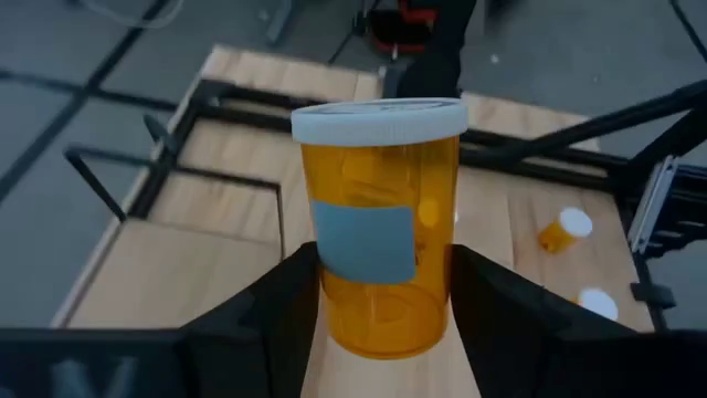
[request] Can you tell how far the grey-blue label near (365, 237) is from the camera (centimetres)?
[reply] approximately 8.7 cm
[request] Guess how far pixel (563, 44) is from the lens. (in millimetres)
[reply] approximately 2372 mm
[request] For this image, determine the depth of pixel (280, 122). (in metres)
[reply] approximately 0.596 m
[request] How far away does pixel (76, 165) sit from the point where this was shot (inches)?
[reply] approximately 13.2 in
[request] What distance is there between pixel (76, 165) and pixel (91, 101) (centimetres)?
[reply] approximately 170.2 cm
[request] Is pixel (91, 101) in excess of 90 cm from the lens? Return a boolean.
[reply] true
